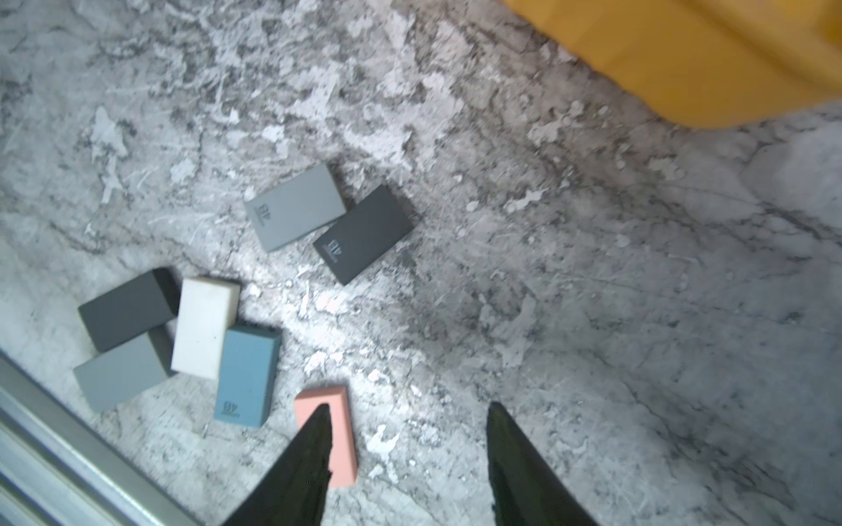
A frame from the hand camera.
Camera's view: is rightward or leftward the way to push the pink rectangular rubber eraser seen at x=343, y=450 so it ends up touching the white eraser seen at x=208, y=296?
Leftward.
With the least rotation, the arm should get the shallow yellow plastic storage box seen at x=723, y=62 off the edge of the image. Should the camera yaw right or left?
Left.
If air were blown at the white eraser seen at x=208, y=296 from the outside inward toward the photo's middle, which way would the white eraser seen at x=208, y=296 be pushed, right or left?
Right.
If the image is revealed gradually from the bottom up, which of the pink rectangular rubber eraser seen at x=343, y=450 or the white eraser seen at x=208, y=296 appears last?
The white eraser.
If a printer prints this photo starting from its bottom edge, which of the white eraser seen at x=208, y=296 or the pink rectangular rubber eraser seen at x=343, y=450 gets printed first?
The pink rectangular rubber eraser.
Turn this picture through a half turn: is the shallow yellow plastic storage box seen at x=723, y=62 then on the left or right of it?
Left.
